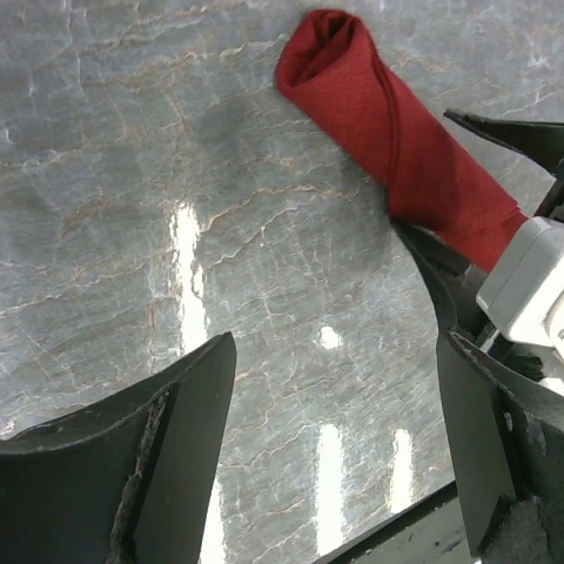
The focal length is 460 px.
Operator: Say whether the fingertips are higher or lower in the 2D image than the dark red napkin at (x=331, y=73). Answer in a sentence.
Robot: The fingertips are lower in the 2D image.
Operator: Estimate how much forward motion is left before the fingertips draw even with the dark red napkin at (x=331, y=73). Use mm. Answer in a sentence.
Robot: Depth-wise, along the approach, the dark red napkin at (x=331, y=73) lies in front of the fingers by 155 mm.
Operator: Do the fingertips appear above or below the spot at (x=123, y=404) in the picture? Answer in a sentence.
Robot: The fingertips appear above the spot at (x=123, y=404) in the picture.
